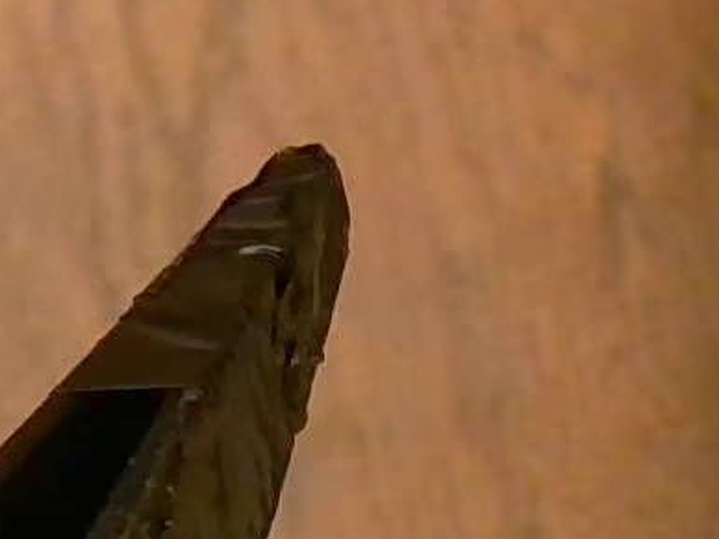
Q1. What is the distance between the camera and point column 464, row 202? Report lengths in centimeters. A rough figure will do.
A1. approximately 43cm

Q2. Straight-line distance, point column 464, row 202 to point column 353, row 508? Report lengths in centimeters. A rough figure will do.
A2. approximately 13cm

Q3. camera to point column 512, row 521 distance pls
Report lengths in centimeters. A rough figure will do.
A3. approximately 48cm

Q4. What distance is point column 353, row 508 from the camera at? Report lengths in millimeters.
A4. approximately 466mm

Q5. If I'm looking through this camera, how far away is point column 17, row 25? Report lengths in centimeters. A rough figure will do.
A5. approximately 39cm

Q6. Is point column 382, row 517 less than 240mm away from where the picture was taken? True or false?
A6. false

